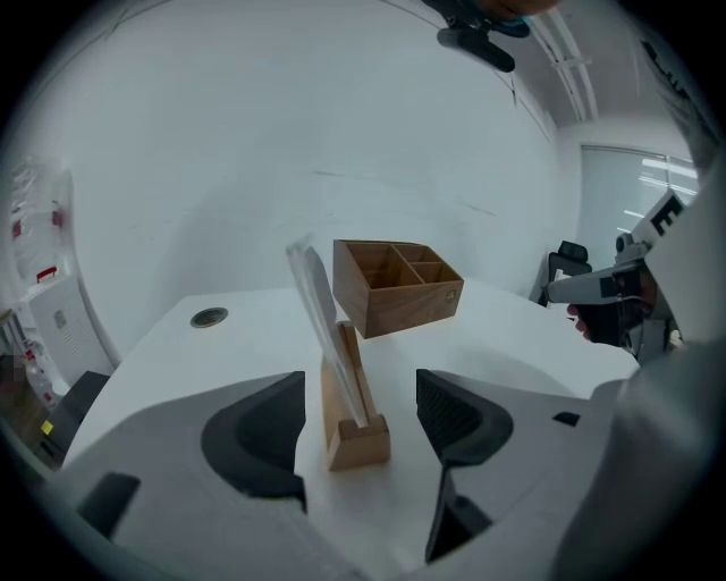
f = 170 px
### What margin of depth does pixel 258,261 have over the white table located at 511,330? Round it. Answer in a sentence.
I'd say 0.20 m.

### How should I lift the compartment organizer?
Grip one of its walls firmly

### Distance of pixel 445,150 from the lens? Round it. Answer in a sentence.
The camera is 0.56 m from pixel 445,150.

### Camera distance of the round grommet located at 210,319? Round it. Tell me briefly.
Depth: 0.22 m.

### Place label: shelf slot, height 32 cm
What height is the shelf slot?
32 cm

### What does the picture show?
A gripper's two dark-padded jaws face a small wooden stand holding a thin, pale, upright item, with a divided wooden box behind it on a white table.

